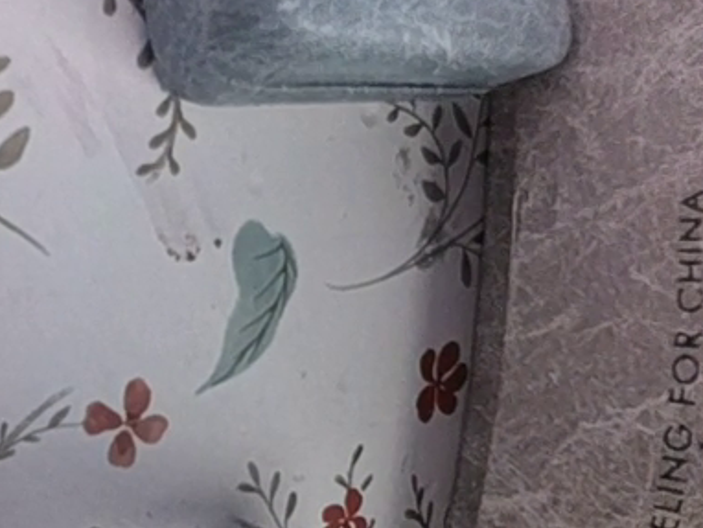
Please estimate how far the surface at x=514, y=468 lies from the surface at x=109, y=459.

approximately 6cm

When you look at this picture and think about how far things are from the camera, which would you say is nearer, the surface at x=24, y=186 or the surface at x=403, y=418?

the surface at x=24, y=186

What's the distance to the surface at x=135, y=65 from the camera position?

approximately 9cm

